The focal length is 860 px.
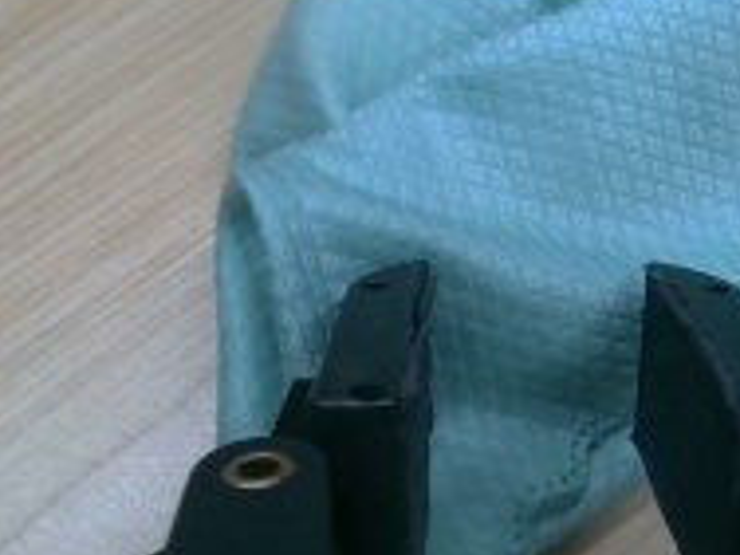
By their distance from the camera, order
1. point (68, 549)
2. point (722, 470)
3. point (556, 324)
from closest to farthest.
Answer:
1. point (722, 470)
2. point (556, 324)
3. point (68, 549)

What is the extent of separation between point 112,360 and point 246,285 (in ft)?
0.12

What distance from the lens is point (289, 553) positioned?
6.1cm

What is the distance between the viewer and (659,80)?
98mm

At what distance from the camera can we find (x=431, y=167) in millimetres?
101

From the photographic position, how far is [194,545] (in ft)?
0.21

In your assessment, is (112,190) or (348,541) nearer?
(348,541)

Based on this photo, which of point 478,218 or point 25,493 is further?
point 25,493

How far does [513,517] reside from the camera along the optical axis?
9.6 cm

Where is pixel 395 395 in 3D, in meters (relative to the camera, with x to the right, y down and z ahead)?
(0.002, 0.010, 0.073)

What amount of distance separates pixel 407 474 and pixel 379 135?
45mm

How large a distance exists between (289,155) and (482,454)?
0.142 ft

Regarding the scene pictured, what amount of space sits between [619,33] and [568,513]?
0.06m

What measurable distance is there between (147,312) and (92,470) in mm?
25

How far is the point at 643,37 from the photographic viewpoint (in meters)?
0.10

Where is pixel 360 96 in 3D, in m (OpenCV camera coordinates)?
(-0.001, -0.024, 0.113)

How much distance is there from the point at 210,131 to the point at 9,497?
0.218ft

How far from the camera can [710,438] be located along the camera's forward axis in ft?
0.24

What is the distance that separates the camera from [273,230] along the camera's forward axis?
0.332 feet

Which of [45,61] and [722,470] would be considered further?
[45,61]

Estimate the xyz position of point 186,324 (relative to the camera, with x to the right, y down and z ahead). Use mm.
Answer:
(-28, 7, 136)

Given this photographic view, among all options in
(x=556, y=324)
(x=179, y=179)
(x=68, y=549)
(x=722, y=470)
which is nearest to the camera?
(x=722, y=470)

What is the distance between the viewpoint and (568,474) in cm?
9.8
